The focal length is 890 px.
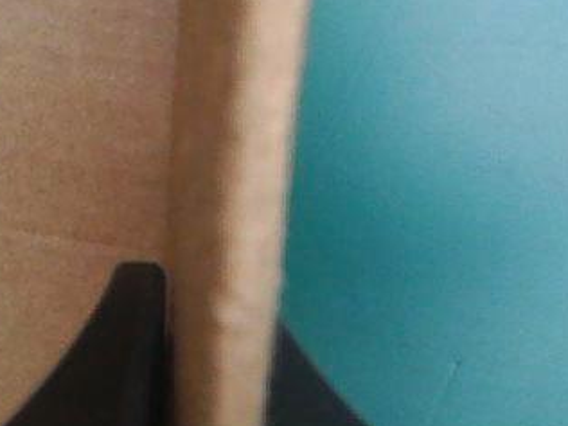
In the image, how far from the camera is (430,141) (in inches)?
6.39

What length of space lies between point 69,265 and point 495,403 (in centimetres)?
8.1

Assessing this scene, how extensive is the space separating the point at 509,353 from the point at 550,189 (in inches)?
1.19

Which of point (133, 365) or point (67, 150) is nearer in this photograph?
point (133, 365)

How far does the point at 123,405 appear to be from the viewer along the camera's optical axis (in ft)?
0.279

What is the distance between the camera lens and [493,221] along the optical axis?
0.542 ft

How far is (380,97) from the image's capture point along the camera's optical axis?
6.33 inches

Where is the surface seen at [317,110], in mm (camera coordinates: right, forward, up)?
(6, 161, 18)

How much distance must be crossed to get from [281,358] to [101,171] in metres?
0.075

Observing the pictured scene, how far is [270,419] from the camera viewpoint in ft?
0.279

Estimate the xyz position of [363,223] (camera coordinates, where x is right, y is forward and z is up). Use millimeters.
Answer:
(14, 166, -2)

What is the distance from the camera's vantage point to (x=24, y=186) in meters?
0.161

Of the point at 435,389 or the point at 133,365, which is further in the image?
the point at 435,389

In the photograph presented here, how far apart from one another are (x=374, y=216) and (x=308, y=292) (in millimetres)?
19

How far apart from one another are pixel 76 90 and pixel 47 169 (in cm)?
1.6

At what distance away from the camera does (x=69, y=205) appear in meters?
0.162

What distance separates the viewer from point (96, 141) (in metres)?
0.159

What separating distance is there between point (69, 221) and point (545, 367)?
89 mm

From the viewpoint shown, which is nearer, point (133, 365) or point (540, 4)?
point (133, 365)

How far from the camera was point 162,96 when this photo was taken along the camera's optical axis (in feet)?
0.512

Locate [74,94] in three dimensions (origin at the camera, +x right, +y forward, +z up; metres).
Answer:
(-0.038, 0.156, 0.021)
